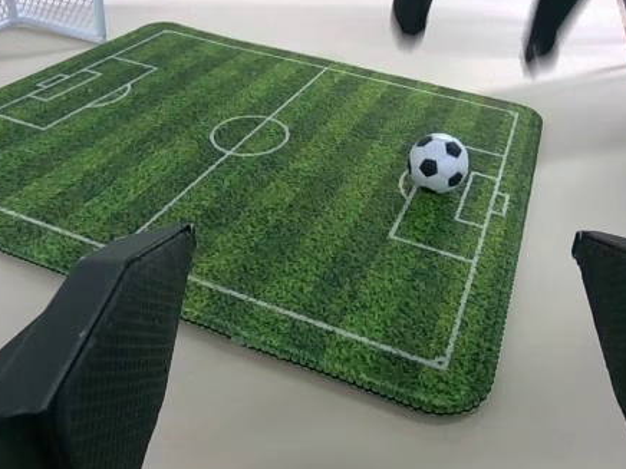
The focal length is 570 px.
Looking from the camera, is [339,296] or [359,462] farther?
[339,296]

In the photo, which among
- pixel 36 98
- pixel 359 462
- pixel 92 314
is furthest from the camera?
pixel 36 98

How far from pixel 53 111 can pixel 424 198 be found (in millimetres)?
166

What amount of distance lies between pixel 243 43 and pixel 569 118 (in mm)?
188

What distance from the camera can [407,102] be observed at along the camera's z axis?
0.927 feet

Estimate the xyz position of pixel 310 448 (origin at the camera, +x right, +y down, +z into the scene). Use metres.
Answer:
(0.000, 0.051, 0.136)

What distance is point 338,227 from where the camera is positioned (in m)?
0.198

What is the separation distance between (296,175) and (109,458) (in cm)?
16.2

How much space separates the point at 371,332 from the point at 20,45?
10.55 inches

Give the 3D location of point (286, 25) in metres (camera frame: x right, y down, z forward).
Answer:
(-0.017, -0.138, 0.367)

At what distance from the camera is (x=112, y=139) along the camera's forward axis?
237 mm

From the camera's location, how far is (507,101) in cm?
29.2

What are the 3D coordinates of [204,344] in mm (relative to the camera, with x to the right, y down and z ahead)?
(-29, 30, 158)

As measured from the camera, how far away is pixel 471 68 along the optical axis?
33.0cm

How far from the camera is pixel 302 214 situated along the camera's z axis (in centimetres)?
20.3

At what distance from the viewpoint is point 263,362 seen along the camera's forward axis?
15.4 cm

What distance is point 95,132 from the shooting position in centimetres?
24.0

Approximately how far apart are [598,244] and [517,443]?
0.220 ft

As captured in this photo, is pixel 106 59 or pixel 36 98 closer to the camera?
pixel 36 98

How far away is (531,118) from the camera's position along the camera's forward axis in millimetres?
279

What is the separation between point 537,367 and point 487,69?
223 mm

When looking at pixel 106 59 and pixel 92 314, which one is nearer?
pixel 92 314

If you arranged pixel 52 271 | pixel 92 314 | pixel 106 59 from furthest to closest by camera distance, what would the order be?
pixel 106 59 > pixel 52 271 > pixel 92 314
